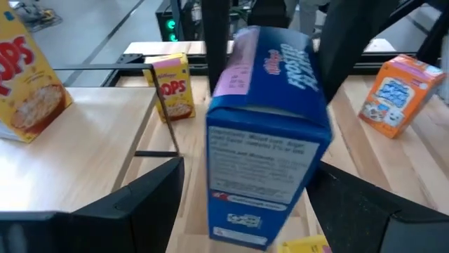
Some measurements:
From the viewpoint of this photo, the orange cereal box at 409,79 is 13.4 in away.
